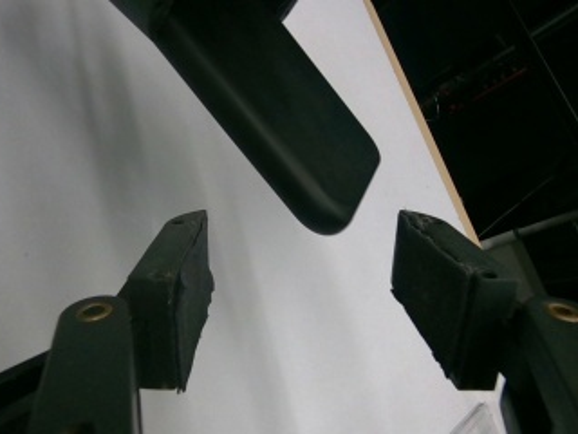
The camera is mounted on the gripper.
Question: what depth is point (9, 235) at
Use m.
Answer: 0.132

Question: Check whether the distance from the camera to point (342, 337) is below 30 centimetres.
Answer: yes

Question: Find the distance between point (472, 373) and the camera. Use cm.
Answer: 7.7

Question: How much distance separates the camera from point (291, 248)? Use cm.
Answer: 23.1

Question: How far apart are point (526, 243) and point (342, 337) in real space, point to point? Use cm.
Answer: 161.7

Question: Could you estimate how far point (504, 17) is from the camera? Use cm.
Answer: 107.7

